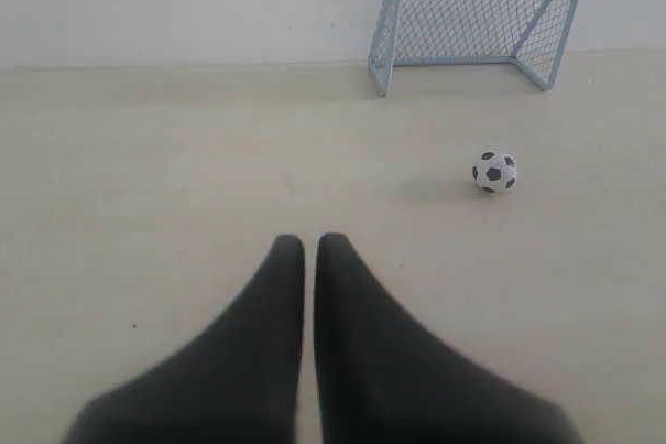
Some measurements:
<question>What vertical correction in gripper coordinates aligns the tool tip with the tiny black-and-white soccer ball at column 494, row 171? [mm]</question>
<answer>97 mm down</answer>
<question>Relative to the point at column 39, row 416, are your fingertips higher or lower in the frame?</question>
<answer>Higher</answer>
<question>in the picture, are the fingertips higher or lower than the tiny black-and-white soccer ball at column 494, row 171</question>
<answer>Lower</answer>
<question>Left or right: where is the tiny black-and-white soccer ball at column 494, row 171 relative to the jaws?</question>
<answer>Right</answer>
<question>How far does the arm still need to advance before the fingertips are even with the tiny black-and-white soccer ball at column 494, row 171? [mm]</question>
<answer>About 311 mm</answer>
